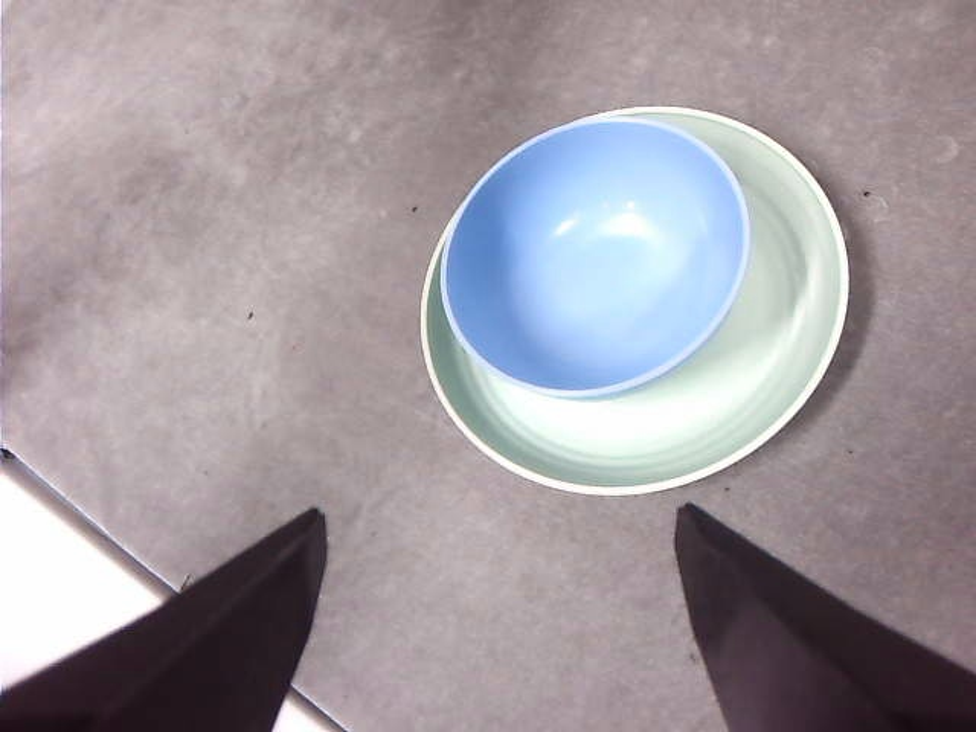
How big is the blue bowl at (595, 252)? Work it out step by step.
Physical size ~ 13.3 cm
Opposite edges: (530, 386), (661, 124)
Apparent size = sqrt((661 - 530)**2 + (386 - 124)**2) = 293 px
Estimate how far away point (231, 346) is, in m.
0.427
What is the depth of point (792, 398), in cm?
29.1
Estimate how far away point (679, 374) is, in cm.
32.8
